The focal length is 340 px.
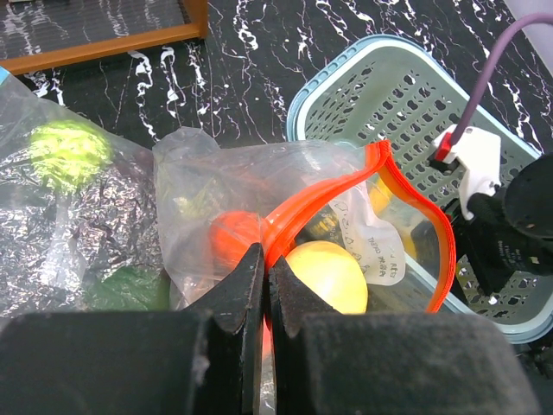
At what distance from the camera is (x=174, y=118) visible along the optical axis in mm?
470

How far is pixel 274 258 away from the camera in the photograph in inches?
4.76

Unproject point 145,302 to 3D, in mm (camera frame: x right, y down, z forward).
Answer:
(-125, 92, 338)

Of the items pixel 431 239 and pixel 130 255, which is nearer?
pixel 431 239

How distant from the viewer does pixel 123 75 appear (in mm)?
476

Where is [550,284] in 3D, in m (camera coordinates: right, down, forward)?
(0.244, 0.065, 0.291)

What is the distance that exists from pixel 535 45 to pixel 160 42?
68.7 cm

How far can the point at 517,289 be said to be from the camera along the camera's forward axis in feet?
1.00

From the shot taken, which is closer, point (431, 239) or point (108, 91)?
point (431, 239)

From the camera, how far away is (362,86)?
39.3 cm

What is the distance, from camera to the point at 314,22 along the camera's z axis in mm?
565

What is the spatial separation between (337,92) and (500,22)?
53.8 centimetres

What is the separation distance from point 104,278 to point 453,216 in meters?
0.33

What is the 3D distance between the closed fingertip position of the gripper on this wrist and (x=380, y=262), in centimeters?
15.2

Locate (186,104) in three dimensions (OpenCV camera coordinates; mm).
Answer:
(-119, -150, 479)

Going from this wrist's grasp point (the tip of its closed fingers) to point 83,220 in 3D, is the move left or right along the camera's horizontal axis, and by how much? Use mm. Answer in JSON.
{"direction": "left", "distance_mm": 178}

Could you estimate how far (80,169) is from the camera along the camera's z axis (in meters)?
0.33

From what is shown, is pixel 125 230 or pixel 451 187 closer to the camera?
pixel 125 230

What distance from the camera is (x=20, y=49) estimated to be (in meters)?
0.46

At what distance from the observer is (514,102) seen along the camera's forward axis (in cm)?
58.7

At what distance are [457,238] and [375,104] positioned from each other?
0.20 metres

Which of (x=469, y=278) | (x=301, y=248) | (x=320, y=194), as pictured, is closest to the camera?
(x=320, y=194)

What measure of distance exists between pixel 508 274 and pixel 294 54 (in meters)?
0.43

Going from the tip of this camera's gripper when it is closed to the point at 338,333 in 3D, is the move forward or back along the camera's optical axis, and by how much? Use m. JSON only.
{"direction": "back", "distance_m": 0.117}

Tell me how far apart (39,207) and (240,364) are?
0.35 meters

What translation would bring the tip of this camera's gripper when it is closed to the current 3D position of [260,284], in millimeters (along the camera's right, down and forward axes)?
(-1, 4, -44)

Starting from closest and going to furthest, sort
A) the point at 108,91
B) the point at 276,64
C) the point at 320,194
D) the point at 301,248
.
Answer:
the point at 320,194
the point at 301,248
the point at 108,91
the point at 276,64
